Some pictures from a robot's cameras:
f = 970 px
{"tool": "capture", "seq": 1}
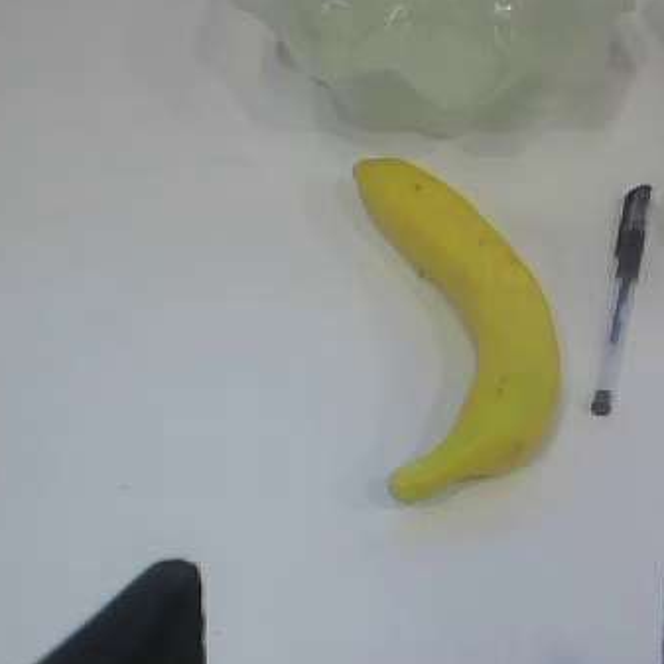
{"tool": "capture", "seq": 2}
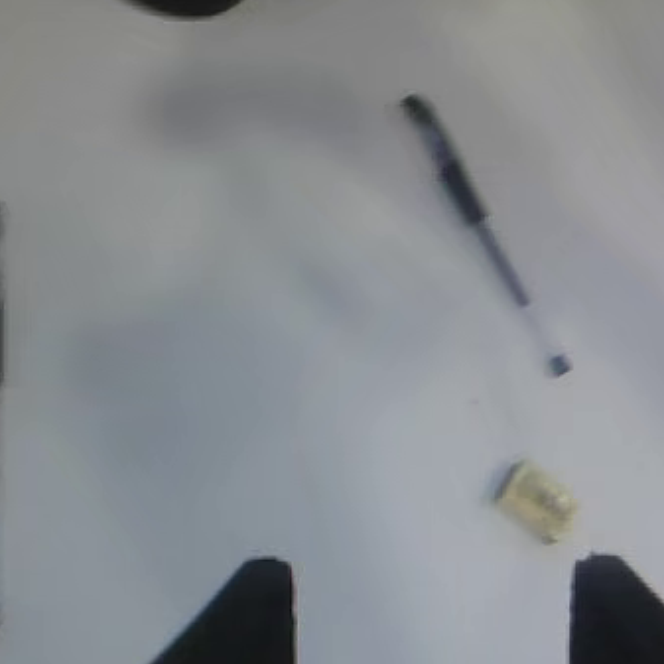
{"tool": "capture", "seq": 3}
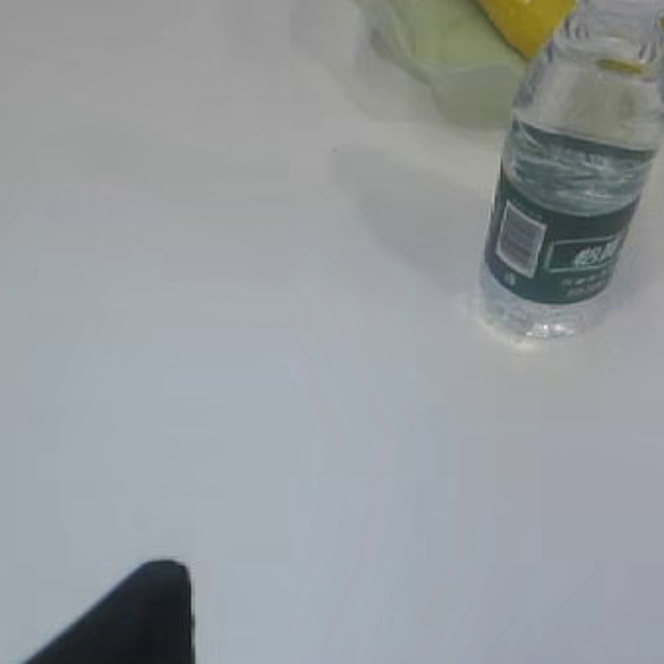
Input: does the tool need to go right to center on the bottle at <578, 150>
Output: Yes
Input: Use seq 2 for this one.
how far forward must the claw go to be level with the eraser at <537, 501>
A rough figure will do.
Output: 27 cm
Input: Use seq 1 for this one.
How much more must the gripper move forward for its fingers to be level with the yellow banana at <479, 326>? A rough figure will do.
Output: 30 cm
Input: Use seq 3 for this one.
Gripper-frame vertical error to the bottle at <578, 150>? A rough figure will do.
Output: Up by 2 cm
